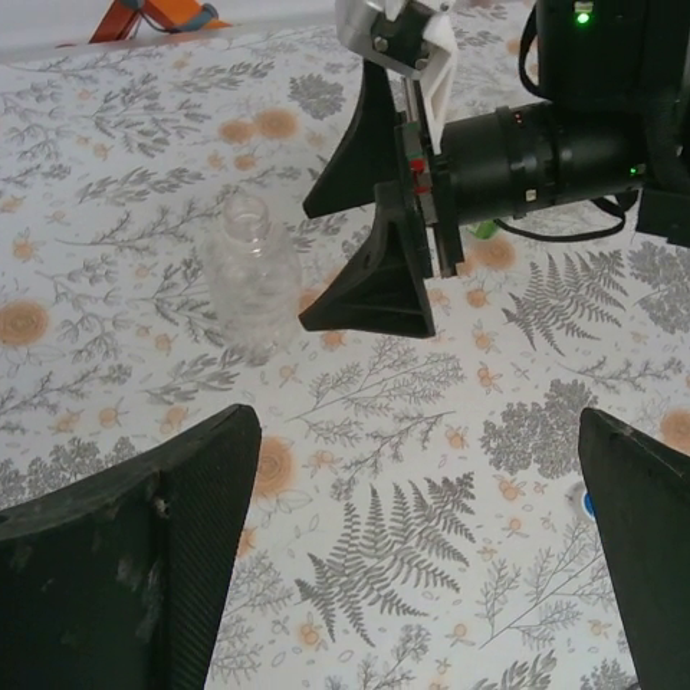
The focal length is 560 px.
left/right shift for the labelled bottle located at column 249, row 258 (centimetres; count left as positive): +10
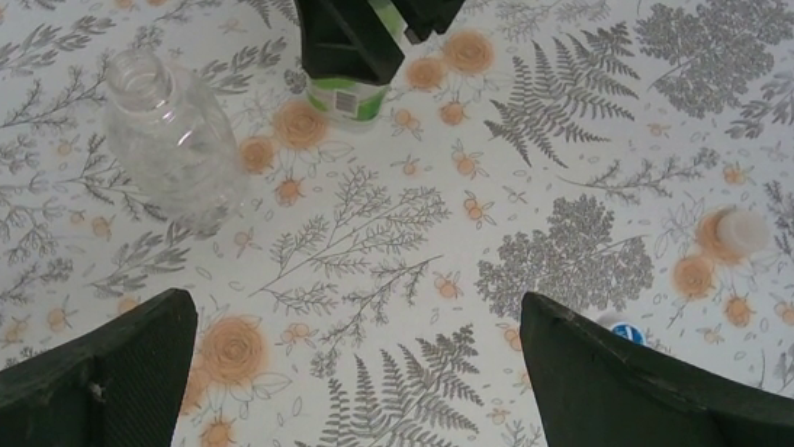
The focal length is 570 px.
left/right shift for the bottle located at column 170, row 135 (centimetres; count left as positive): +9
